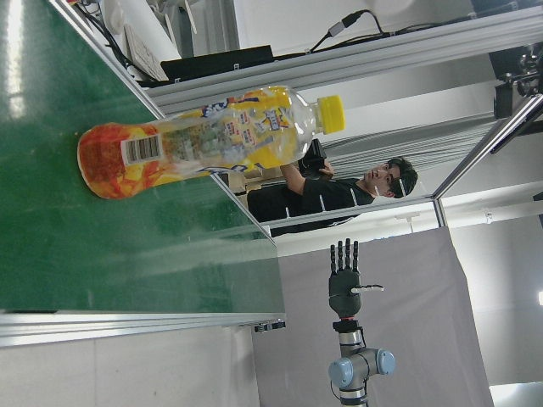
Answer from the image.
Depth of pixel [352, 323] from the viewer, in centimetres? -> Approximately 130.6 centimetres
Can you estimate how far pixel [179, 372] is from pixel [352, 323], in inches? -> Approximately 24.3 inches
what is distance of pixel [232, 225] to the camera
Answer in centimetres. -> Approximately 85.2 centimetres
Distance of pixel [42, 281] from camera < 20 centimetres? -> No
